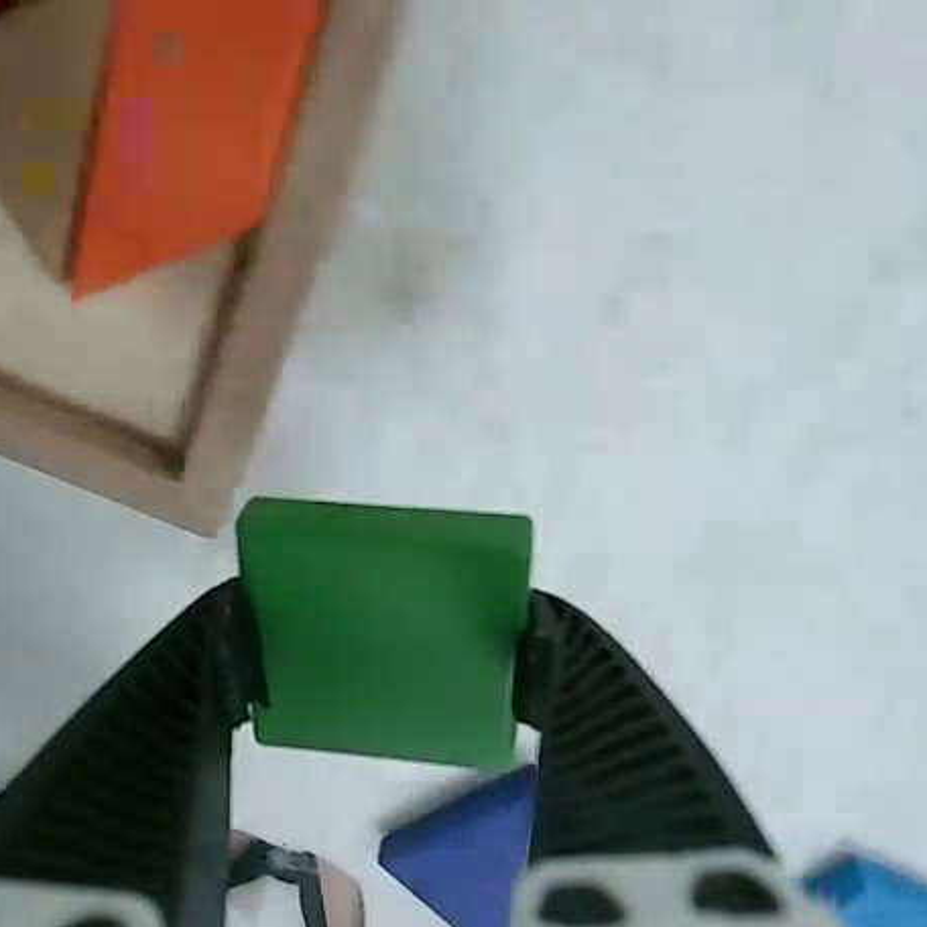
(1) Tell me if the green square is wider than 0.056 meters.
Solution: No.
(2) Tell me: the blue triangle or the green square, which is nearer the camera?
Solution: Looking at the blue triangle and the green square, the camera sits closer to the green square.
